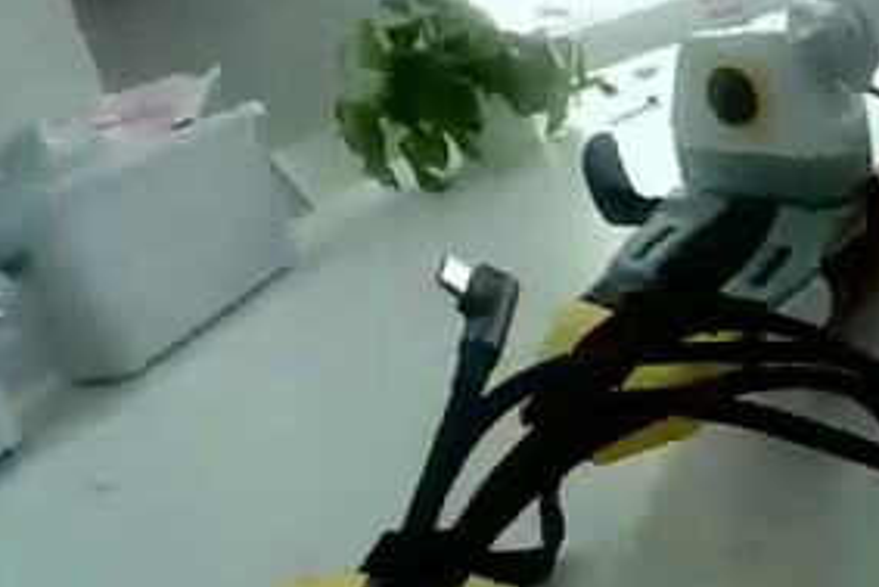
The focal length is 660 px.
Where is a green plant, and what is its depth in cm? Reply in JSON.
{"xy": [427, 57], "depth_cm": 99.2}
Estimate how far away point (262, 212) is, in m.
0.912
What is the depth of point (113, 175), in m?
0.711
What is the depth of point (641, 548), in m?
0.202
